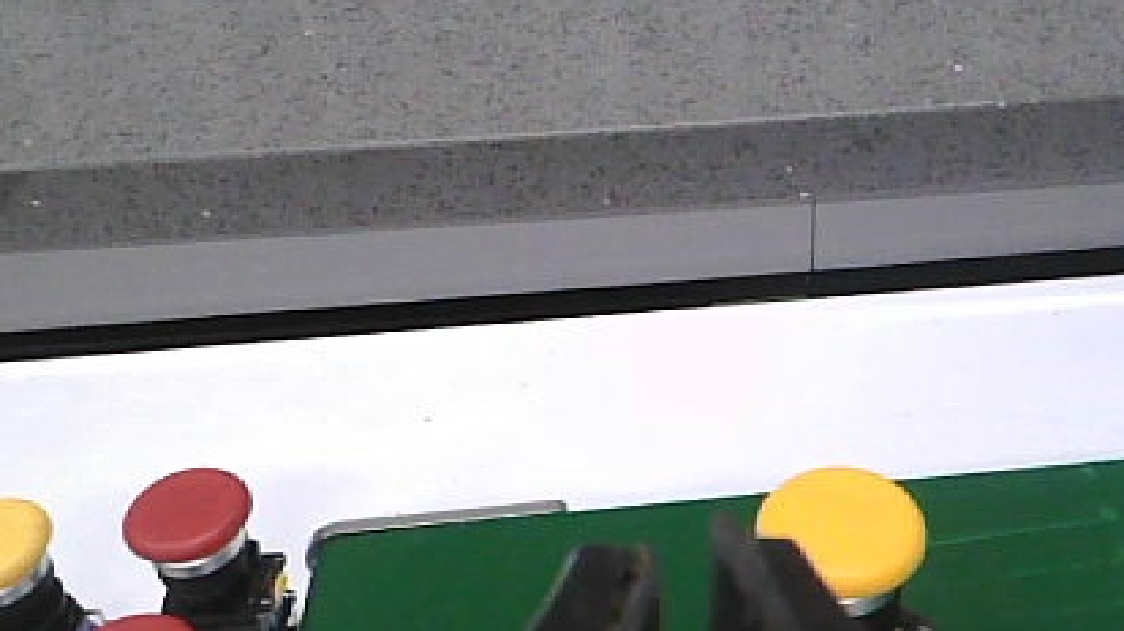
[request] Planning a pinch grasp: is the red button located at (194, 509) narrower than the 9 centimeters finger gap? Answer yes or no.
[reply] yes
